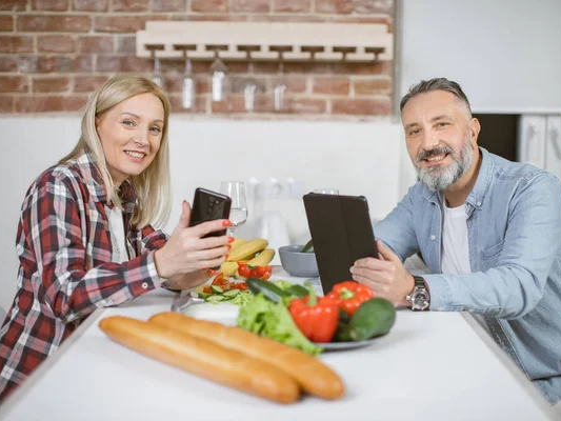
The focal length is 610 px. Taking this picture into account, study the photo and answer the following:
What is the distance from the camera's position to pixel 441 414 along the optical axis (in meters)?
0.77

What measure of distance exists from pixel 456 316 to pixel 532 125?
2137mm

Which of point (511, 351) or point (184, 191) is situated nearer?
point (511, 351)

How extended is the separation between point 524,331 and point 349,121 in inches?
66.8

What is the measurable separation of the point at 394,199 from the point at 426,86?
1.24m

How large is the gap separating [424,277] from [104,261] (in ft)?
2.45

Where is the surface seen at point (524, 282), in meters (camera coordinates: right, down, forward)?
(0.54, 0.16, 1.35)

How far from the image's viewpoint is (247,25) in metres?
2.93

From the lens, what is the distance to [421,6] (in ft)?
9.95

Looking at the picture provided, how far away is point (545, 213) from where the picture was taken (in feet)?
4.83

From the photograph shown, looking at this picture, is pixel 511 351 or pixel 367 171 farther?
pixel 367 171

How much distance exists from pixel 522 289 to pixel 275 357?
767 mm

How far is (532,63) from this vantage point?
9.98 ft

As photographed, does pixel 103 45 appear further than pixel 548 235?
Yes

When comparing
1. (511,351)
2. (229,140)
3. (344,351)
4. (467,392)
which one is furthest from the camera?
(229,140)

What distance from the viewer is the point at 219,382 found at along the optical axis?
0.85m

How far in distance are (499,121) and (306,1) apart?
1.15 metres

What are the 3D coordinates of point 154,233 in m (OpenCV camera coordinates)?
(-0.38, 0.07, 1.84)

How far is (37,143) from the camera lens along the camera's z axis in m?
2.95

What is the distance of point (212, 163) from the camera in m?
2.97

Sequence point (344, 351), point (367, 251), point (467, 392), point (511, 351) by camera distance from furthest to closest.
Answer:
point (511, 351), point (367, 251), point (344, 351), point (467, 392)

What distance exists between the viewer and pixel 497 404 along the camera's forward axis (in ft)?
2.62

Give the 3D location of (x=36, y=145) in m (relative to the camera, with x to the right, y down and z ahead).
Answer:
(-1.17, -0.31, 2.95)
